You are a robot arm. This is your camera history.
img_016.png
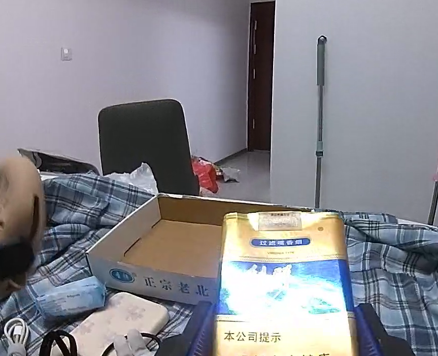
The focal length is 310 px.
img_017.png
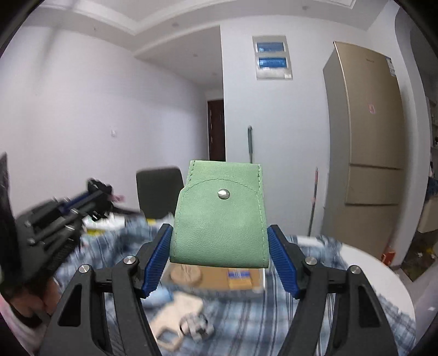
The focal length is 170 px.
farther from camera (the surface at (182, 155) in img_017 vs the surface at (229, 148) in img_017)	The surface at (182, 155) in img_017.
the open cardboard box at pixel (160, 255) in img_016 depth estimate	0.39 m.
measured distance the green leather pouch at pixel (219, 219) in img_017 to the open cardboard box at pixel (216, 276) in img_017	0.35 m.
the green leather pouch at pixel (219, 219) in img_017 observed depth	0.12 m.
